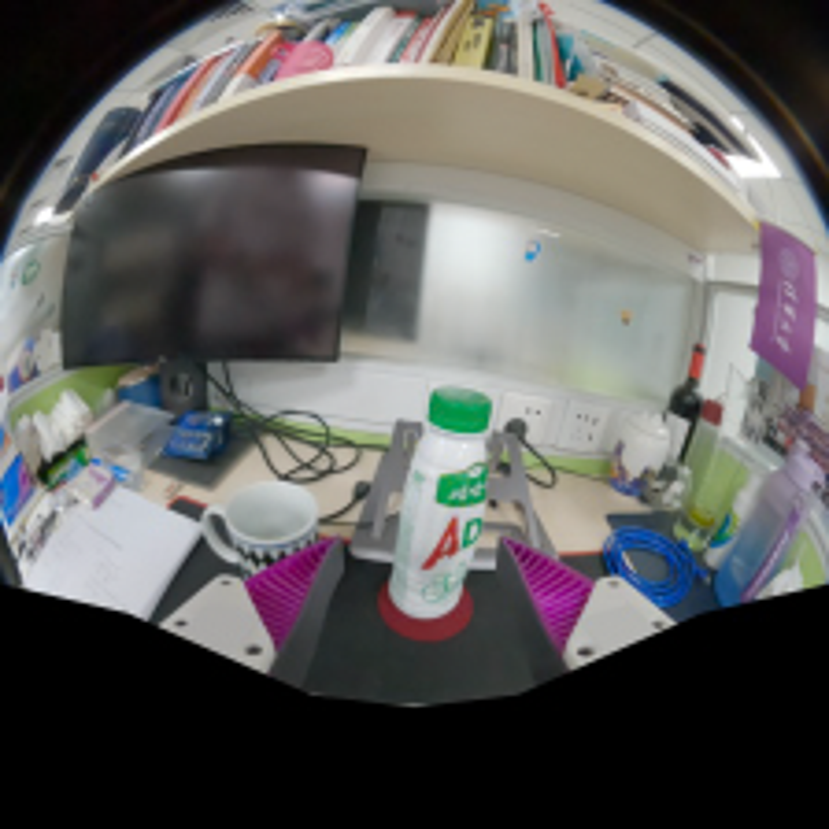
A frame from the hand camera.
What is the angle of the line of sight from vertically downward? around 69 deg
